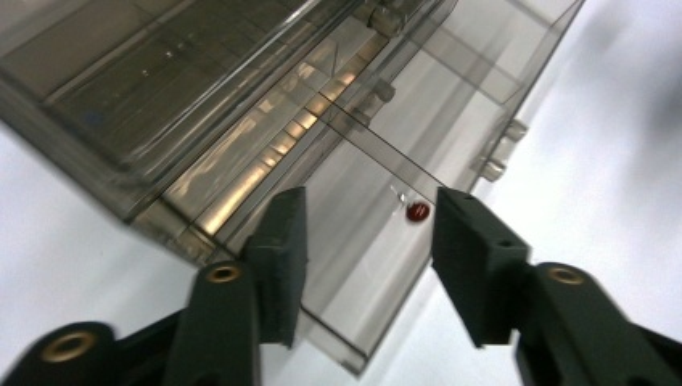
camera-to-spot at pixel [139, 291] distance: 6.4 inches
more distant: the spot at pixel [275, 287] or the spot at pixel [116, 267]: the spot at pixel [116, 267]
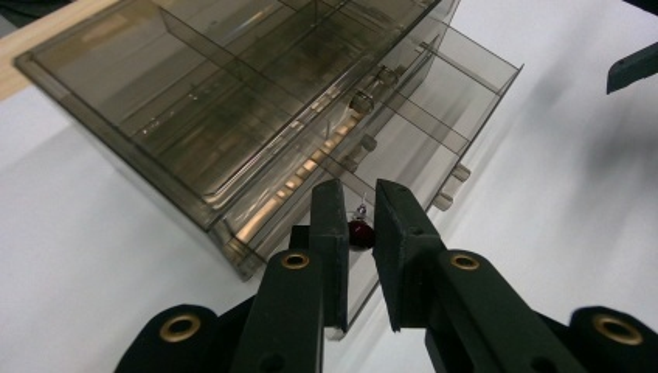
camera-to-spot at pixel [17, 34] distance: 11.9 inches
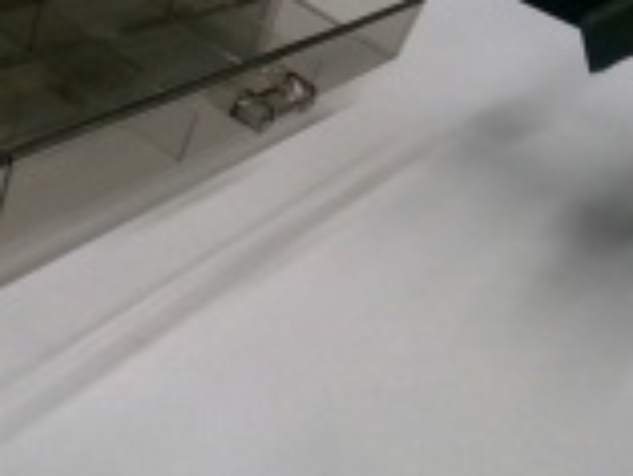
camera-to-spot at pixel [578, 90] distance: 19.8 inches
